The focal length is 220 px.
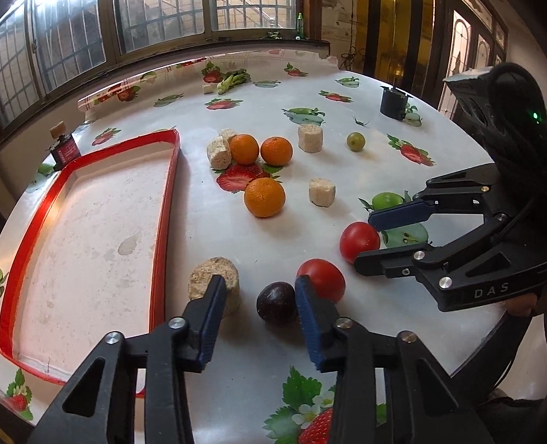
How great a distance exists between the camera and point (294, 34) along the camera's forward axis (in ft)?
3.51

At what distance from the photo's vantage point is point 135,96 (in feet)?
1.58

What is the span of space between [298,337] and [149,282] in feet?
0.39

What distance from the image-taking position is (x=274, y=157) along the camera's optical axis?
23.5 centimetres

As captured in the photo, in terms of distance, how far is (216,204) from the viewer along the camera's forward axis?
0.682 ft

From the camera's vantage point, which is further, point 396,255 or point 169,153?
point 169,153

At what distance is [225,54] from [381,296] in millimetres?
685

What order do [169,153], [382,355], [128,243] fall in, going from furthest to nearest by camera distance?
[169,153]
[128,243]
[382,355]

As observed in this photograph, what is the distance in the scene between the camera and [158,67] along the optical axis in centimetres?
95.0

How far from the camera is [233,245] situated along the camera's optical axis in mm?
177

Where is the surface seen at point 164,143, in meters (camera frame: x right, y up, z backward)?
(-0.150, 0.111, -0.269)

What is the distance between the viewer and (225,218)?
0.643 feet

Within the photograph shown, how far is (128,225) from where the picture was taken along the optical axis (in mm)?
186

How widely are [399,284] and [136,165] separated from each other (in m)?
0.33

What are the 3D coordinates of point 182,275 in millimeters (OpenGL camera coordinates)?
(-69, -41, -156)

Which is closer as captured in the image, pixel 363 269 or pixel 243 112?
pixel 363 269

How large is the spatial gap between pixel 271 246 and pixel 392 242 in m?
0.11
